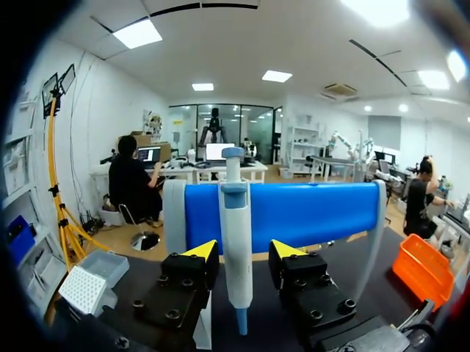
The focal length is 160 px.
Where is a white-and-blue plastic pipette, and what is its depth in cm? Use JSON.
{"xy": [236, 213], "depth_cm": 10.9}
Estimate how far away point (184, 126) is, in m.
5.21
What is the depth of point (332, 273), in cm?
31.0
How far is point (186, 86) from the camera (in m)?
3.76
